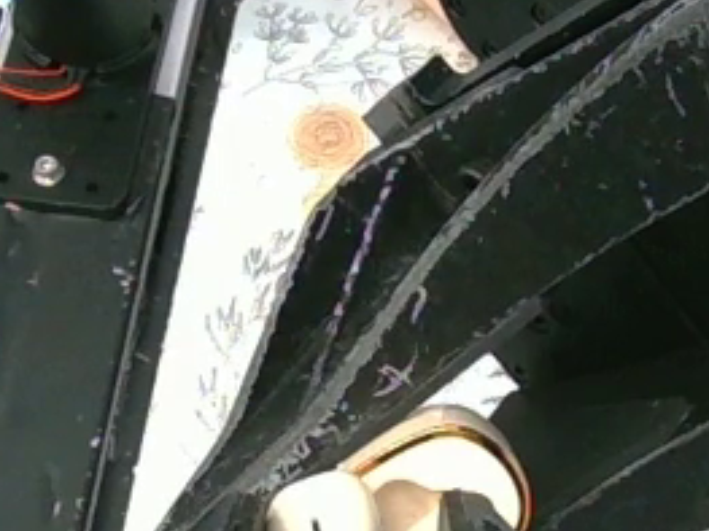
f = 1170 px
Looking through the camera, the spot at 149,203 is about 0.53 metres away.
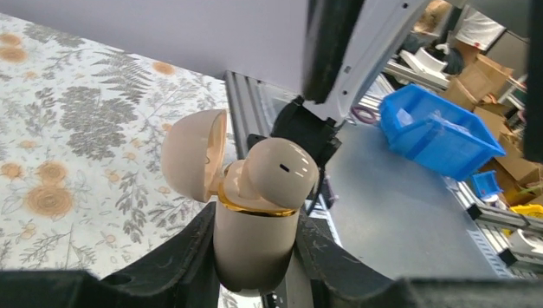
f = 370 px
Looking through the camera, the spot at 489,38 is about 1.37 metres away.
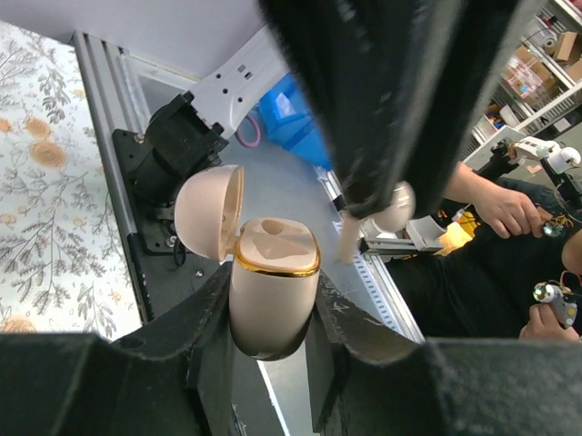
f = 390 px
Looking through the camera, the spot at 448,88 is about 0.11 metres away.
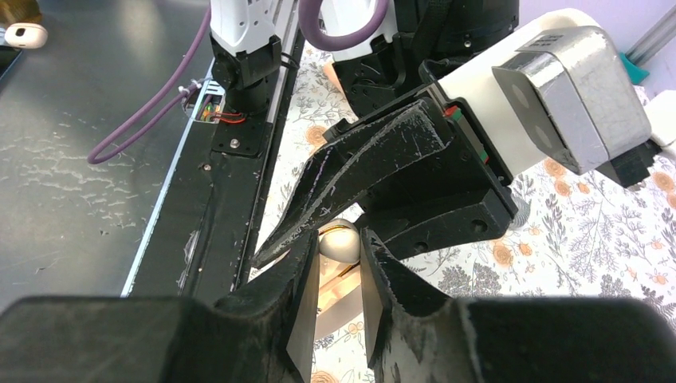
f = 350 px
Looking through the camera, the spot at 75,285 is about 0.41 metres away.
